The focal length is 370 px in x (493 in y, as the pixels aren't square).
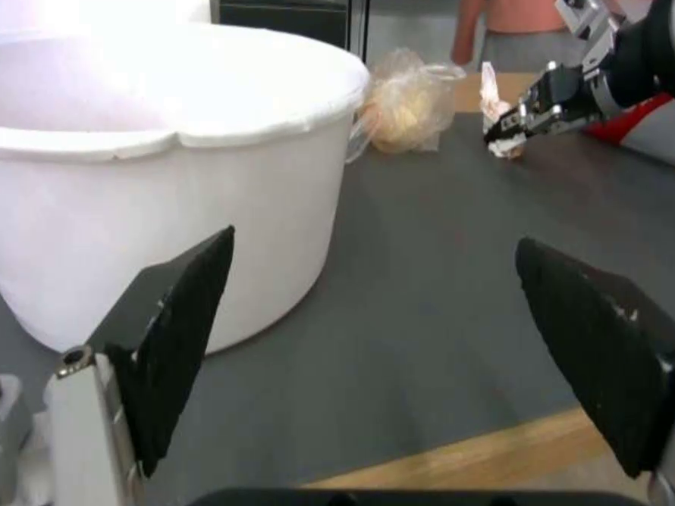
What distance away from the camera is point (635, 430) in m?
0.080

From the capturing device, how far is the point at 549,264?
0.109m

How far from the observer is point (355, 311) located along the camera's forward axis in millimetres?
222

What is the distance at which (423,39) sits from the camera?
2953 millimetres

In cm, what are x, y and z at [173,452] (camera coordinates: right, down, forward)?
(-6.7, 6.1, 15.3)

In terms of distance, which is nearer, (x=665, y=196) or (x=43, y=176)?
(x=43, y=176)

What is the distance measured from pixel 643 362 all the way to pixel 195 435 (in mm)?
156

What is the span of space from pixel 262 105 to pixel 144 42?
95 millimetres

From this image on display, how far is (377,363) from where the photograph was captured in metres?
0.195

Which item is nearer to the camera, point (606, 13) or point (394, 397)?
point (394, 397)

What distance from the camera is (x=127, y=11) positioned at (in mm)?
626

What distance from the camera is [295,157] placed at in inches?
6.31

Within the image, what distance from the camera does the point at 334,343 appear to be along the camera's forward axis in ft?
0.663

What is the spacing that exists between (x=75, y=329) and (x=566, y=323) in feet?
0.623

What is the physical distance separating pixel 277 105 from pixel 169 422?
0.810 ft

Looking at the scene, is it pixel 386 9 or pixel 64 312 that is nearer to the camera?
pixel 64 312

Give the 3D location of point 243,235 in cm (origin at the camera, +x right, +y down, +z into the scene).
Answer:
(-4.1, -0.6, 16.2)
